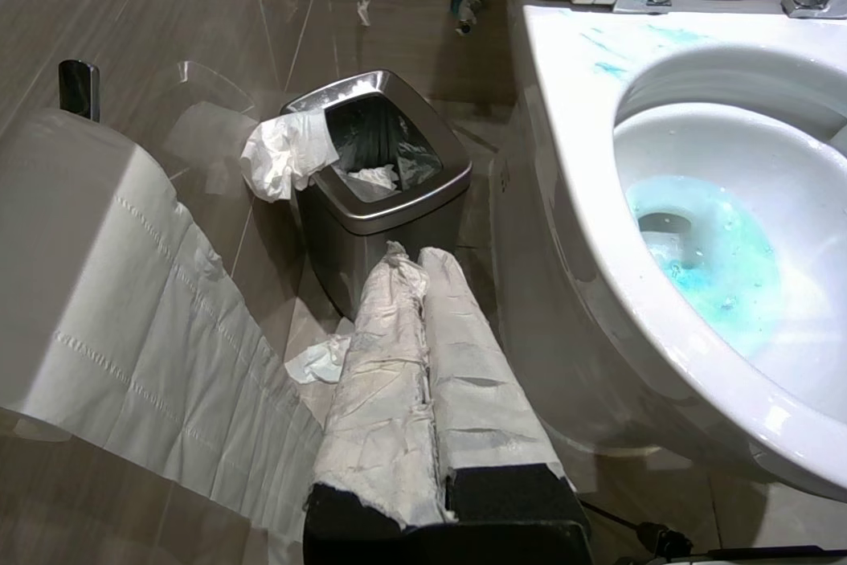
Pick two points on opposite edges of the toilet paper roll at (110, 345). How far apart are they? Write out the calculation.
Actual size ≈ 10.0 cm
Edges: (79, 436), (168, 180)
Size in the image = √((168 - 79)² + (436 - 180)²) = 271 px
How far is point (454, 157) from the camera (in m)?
0.60
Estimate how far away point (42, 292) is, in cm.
15.9
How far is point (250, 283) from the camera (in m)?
0.63
